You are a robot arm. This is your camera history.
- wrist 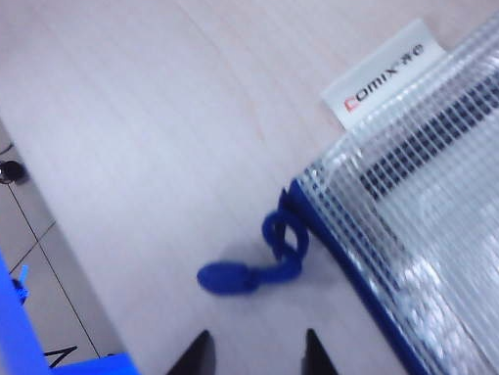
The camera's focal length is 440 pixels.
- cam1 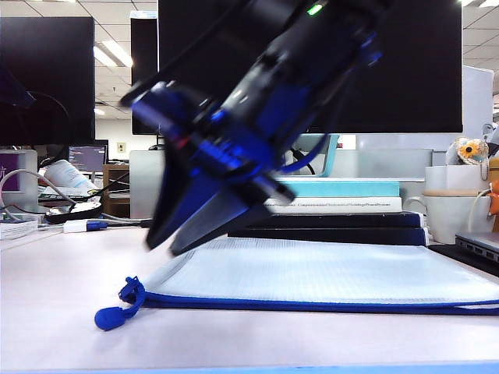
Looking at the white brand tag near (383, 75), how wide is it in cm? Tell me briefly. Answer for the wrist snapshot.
Something like 1.7 cm.
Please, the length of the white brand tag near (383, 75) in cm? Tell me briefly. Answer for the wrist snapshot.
About 4.3 cm, I think.
